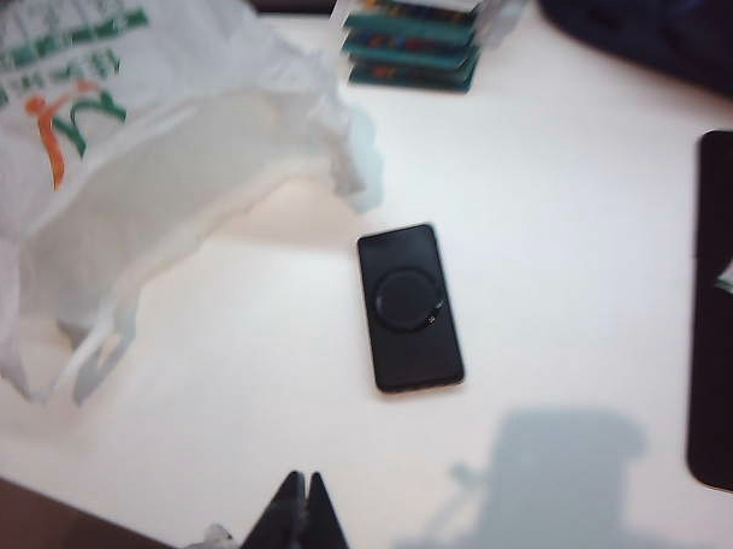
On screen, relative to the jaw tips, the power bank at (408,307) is higher.
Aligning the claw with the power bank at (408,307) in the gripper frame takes 46 millimetres to the right and 178 millimetres down.
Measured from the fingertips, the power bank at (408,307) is 353 millimetres away.
